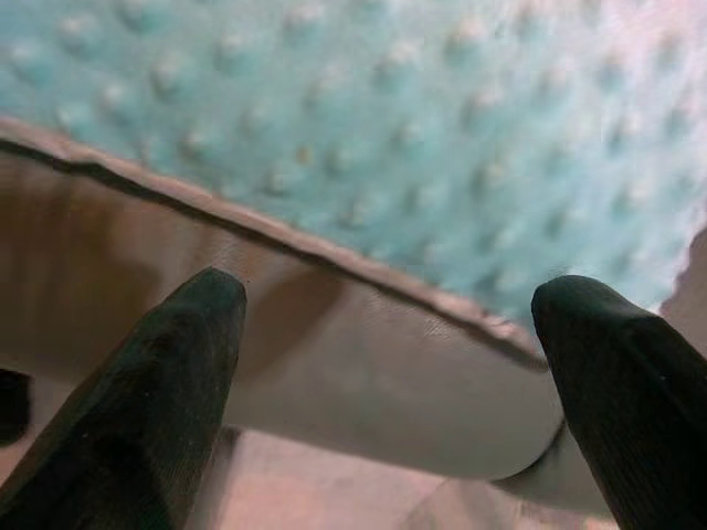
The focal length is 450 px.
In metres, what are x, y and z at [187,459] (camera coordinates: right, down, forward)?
(-0.027, 0.032, 0.071)

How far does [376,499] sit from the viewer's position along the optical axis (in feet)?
2.196

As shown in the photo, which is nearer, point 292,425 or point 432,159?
point 432,159

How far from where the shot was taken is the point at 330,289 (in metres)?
0.186

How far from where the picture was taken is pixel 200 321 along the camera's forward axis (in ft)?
0.257

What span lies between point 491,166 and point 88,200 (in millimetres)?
146

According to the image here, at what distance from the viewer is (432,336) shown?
0.628 ft

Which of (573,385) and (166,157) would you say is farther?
(166,157)

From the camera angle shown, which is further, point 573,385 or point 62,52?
point 62,52

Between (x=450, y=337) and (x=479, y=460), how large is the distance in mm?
81

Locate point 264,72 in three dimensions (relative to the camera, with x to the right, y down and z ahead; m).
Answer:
(-0.023, -0.048, 0.111)

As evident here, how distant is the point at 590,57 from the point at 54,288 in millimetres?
201

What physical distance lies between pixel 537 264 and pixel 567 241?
0.011 meters

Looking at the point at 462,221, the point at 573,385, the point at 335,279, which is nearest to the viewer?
the point at 573,385

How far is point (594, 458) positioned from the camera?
7.8 cm

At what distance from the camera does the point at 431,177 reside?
124mm

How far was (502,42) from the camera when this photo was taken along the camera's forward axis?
11.1 centimetres

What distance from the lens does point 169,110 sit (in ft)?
0.383

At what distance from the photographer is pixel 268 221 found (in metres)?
0.139

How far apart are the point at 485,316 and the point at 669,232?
0.065 meters

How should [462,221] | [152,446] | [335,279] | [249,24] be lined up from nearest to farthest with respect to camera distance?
[152,446] < [249,24] < [462,221] < [335,279]

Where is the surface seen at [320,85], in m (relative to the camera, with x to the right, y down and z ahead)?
(-0.009, -0.045, 0.113)

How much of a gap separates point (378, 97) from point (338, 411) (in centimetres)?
13.9
